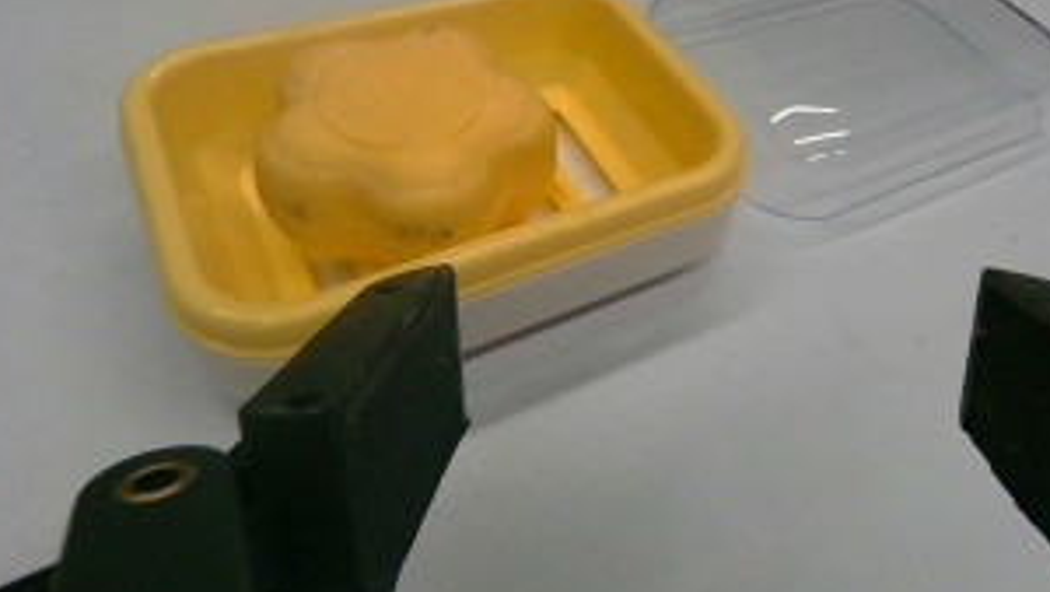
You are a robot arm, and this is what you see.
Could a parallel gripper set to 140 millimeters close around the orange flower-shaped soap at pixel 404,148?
yes
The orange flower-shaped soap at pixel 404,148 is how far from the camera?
approximately 153 millimeters
